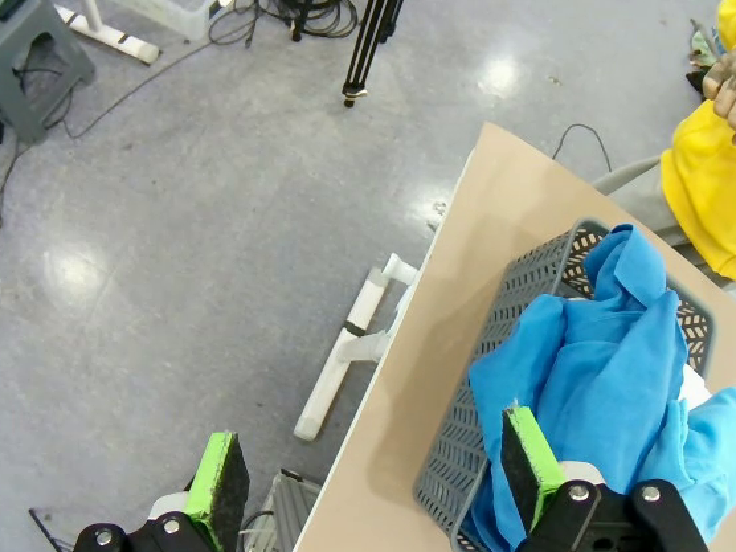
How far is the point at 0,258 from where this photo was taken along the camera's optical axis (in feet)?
3.733

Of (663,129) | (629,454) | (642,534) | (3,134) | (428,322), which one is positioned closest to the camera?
(642,534)

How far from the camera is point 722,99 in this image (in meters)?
0.362

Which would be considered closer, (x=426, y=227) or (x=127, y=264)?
(x=127, y=264)

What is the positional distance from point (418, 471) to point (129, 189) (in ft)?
3.924

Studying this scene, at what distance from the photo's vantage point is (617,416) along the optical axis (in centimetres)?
24.6

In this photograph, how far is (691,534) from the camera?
0.234ft

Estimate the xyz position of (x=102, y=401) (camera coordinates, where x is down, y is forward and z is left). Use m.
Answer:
(0.343, 1.153, 0.737)

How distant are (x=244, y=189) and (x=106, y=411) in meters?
0.742

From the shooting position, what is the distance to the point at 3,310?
1118mm

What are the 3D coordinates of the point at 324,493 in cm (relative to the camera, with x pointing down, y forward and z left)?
(20.4, 41.9, 4.2)

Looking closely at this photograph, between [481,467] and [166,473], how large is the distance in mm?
1124

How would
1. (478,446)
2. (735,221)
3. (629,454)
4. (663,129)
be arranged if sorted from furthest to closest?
(663,129) > (735,221) > (478,446) > (629,454)

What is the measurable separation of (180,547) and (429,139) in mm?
1514

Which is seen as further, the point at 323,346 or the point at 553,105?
the point at 553,105

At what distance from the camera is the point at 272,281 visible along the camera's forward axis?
4.309 feet

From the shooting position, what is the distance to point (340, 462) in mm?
428

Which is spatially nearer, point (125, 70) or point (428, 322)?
point (428, 322)

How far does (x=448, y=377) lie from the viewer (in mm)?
464

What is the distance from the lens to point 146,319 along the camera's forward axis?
1220 millimetres

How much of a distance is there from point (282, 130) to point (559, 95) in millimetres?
1060

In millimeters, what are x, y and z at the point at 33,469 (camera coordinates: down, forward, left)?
(550, 1064, 974)

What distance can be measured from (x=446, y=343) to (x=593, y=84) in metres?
1.742
